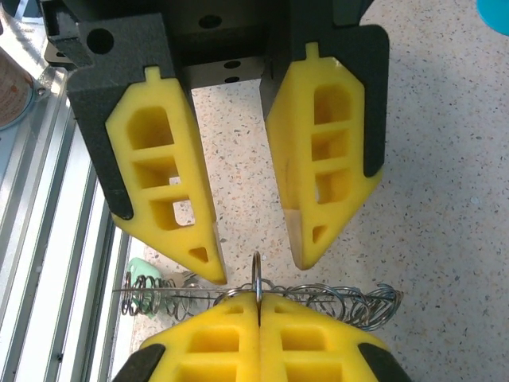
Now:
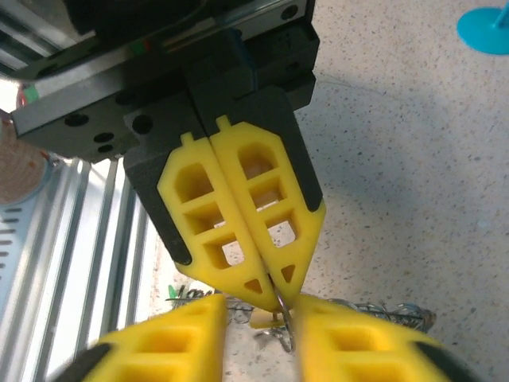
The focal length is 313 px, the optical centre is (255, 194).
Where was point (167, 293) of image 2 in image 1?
hidden
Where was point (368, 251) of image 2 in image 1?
[368, 216]
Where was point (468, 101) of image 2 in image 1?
[477, 80]
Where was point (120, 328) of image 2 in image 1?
[112, 272]
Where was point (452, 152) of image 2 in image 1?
[456, 129]
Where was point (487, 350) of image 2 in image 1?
[464, 313]
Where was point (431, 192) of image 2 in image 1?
[432, 166]
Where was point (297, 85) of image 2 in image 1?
moved
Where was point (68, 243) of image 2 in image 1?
[56, 181]
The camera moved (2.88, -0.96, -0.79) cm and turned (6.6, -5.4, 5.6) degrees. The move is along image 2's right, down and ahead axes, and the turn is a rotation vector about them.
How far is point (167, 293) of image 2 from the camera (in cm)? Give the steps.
In image 1: hidden, so can't triangulate
Depth by eye ≈ 25.8 cm
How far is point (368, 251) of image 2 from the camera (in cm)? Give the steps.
In image 1: (368, 216)
Lens distortion: small
With the camera's turn undone = (368, 216) rotated by (-6.6, 5.4, -5.6) degrees = (408, 241)
Parallax in x = 408 − 368 = 40 px
Pixels from centre = 408 − 255 = 153 px
Depth = (focal length × move right − pixels from centre × move ahead) / parallax = (313 × 2.88 − 153 × (-0.79)) / 40 = (901.44 − (-120.87)) / 40 = 1022.31 / 40 = 25.6 cm
